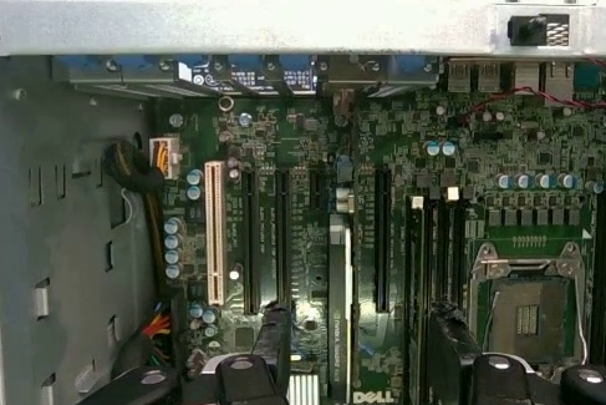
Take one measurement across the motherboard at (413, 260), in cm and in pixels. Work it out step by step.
Real span ≈ 26.7 cm
Edges: (185, 291), (601, 236)
Span in the image = sqrt((601 - 185)^2 + (291 - 236)^2) = 420 px
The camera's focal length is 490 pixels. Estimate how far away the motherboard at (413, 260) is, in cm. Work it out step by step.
Depth = focal length * real span / span in the image = 490 * 26.7 / 420 = 31.1 cm
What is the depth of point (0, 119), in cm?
15.8
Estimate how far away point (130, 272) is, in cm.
26.9
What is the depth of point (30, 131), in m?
0.176
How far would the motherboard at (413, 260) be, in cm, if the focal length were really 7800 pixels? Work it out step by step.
Depth = focal length * real span / span in the image = 7800 * 26.7 / 420 = 495.9 cm
